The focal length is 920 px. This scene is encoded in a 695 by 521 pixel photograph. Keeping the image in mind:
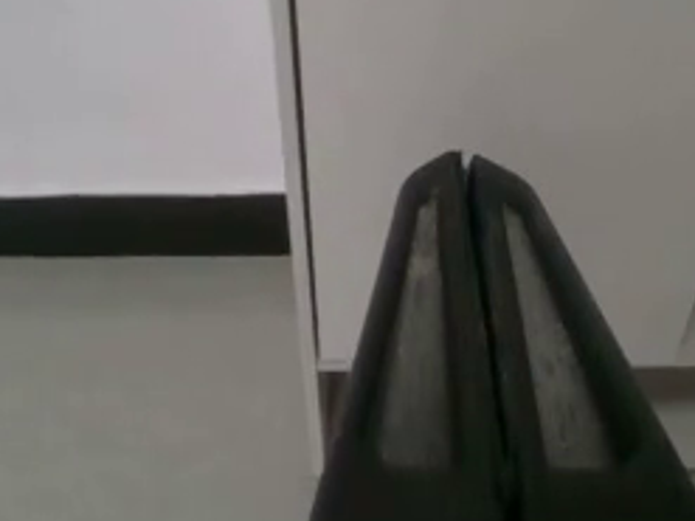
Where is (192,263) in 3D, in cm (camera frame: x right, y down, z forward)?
(-15.1, 0.2, 91.1)

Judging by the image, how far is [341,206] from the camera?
524 mm

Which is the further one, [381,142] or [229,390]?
[229,390]

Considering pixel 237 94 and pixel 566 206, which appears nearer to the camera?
pixel 566 206

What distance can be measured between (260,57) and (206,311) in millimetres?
244

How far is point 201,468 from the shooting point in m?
0.751

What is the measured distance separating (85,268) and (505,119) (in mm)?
550

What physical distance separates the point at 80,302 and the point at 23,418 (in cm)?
13.0

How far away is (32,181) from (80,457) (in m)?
0.266

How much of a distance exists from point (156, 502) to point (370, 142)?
14.99 inches

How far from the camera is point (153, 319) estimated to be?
86.2 centimetres

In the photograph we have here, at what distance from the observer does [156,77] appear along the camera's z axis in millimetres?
790

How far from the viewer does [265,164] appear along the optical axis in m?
0.846

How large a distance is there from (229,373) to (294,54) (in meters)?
0.419

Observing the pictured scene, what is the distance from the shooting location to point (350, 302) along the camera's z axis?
57.3cm

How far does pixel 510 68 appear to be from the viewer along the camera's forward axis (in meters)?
0.463

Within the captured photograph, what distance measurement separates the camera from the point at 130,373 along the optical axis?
2.686 ft

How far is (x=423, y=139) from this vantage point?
0.492 m

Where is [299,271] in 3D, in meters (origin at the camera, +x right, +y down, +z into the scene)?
(-0.028, 0.006, 0.552)

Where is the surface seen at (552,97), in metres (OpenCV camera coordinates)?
(0.108, -0.086, 0.475)

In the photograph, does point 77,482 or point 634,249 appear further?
point 77,482
